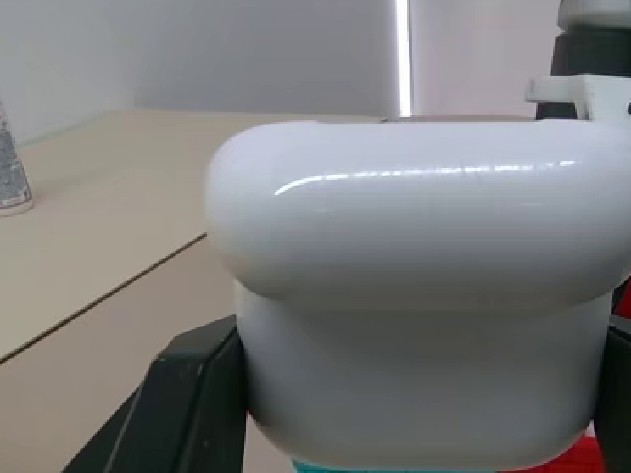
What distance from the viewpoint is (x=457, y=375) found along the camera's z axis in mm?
87

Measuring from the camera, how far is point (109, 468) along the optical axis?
2.57 inches

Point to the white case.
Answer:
(428,311)

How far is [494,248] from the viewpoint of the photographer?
73 mm

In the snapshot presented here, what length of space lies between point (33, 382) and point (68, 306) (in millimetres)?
79

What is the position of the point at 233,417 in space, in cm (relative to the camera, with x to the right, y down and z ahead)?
(-1.1, 2.4, 8.7)

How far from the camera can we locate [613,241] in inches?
2.84

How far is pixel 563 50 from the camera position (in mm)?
276

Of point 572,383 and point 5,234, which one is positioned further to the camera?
point 5,234

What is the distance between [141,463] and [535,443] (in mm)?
54

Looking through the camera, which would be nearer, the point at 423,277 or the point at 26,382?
the point at 423,277

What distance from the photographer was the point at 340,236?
7.5cm

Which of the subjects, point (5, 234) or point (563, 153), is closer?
point (563, 153)

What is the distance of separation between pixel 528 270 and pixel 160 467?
0.044m

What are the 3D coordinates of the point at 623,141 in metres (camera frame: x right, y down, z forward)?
(0.035, -0.011, 0.076)

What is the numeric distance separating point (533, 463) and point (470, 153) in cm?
4.6

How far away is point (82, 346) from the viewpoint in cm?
34.9

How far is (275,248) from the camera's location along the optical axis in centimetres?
7.6
